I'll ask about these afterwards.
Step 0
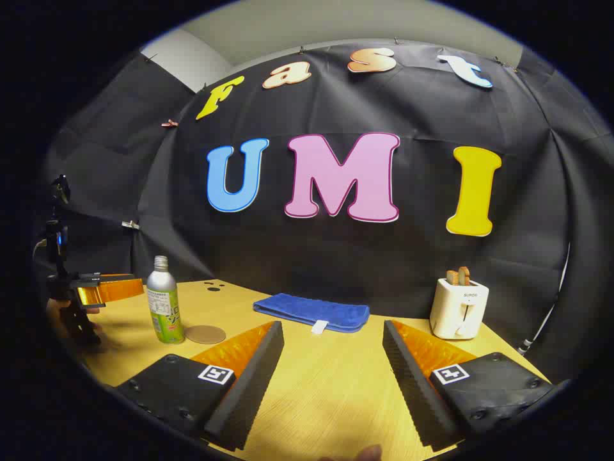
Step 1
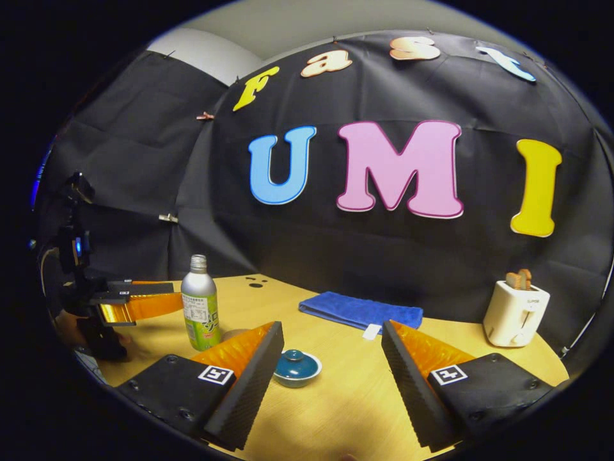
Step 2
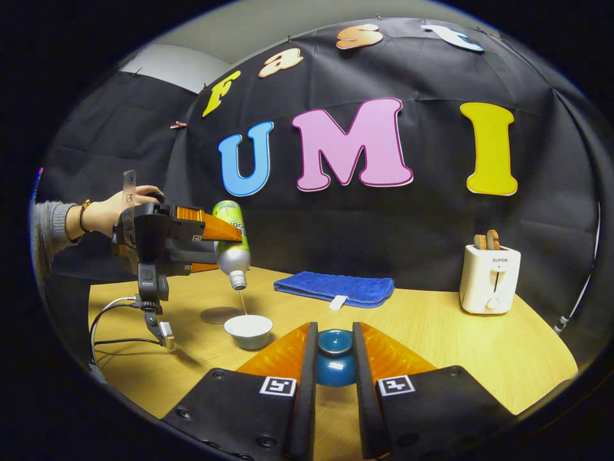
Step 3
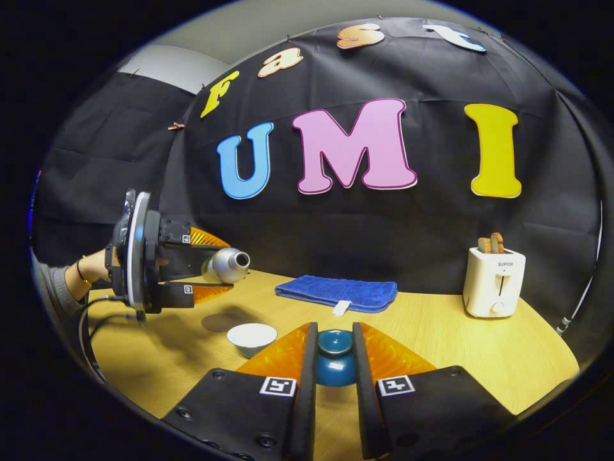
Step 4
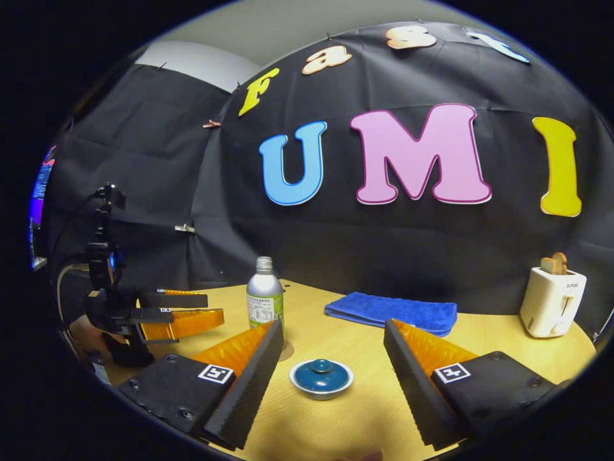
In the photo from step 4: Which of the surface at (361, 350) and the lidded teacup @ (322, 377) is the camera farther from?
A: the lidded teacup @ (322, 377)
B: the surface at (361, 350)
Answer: B
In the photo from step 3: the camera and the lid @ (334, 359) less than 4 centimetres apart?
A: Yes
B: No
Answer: B
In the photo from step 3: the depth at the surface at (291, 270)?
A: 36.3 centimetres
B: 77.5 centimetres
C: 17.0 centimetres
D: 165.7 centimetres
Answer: B
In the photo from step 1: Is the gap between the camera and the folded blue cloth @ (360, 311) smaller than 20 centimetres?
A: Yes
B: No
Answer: B
